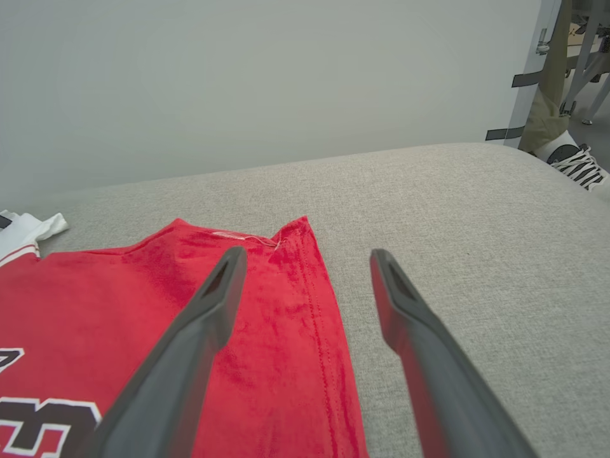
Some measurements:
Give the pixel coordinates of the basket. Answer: I can't spot any basket.
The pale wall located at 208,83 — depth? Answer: 532mm
